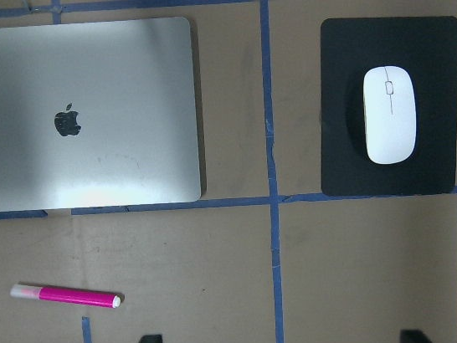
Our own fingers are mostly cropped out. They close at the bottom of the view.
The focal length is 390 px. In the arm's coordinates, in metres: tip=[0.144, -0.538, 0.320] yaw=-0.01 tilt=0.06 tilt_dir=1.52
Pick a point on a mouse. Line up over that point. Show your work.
Mouse: at (388, 91)
Spot straight below the gripper: (260, 234)
Offset right in the picture ≈ 0.147 m
Offset up in the picture ≈ 0.164 m
Picture right, in the arm's axes = (cos(yaw), sin(yaw)) = (cos(-0.01), sin(-0.01)) = (1.000, -0.010)
Picture up, in the arm's axes = (-sin(yaw), cos(yaw)) = (0.010, 1.000)
Move = offset right × picture right + offset up × picture up = 0.147 × (1.000, -0.010) + 0.164 × (0.010, 1.000) = (0.149, 0.163) m
Goal = tip + move = (0.144, -0.538) + (0.149, 0.163) = (0.293, -0.375) m
Distance to move = √(0.149² + 0.163²) = 0.221 m
Already lined up (within 0.02 m)? 0.221 ≥ 0.02, so no
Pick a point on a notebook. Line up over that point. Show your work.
Notebook: at (89, 115)
Spot straight below the gripper: (260, 234)
Offset right in the picture ≈ -0.198 m
Offset up in the picture ≈ 0.148 m
Picture right, in the arm's axes = (cos(yaw), sin(yaw)) = (cos(-0.01), sin(-0.01)) = (1.000, -0.010)
Picture up, in the arm's axes = (-sin(yaw), cos(yaw)) = (0.010, 1.000)
Move = offset right × picture right + offset up × picture up = -0.198 × (1.000, -0.010) + 0.148 × (0.010, 1.000) = (-0.197, 0.150) m
Goal = tip + move = (0.144, -0.538) + (-0.197, 0.150) = (-0.053, -0.388) m
Distance to move = √((-0.197)² + 0.150²) = 0.248 m
Already lined up (within 0.02 m)? 0.248 ≥ 0.02, so no
